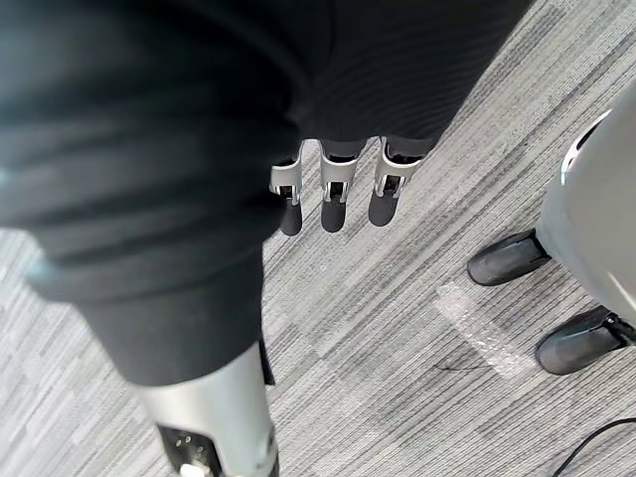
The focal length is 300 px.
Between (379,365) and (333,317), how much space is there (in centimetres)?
13.1

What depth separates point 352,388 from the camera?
0.628 meters

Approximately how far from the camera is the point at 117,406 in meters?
0.903

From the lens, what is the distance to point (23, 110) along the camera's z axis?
0.036 m

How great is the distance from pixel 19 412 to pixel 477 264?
1676mm

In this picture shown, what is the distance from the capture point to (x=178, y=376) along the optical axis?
60 mm

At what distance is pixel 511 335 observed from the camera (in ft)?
1.725

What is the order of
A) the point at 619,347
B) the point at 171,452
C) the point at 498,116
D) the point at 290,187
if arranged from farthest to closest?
the point at 498,116 > the point at 619,347 > the point at 290,187 > the point at 171,452

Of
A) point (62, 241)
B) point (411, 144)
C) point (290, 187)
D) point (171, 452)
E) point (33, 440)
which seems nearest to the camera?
point (62, 241)

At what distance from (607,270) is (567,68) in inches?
21.96

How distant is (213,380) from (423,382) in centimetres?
60.9

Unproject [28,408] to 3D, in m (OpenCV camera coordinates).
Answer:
(-1.077, 0.602, 1.119)

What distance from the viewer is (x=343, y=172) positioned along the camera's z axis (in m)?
0.150

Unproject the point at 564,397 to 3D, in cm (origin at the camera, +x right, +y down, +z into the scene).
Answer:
(42.1, 24.2, 49.4)

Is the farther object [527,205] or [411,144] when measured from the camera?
[527,205]

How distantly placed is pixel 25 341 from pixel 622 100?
1643 millimetres

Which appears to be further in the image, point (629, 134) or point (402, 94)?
point (629, 134)

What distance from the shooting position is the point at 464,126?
0.563 metres

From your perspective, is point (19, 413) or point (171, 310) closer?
point (171, 310)

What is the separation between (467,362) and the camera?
550 millimetres

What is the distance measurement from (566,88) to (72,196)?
0.712 m

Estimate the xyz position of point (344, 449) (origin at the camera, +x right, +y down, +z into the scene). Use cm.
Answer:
(7.0, 41.8, 63.1)

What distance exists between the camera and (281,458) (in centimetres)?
68.6
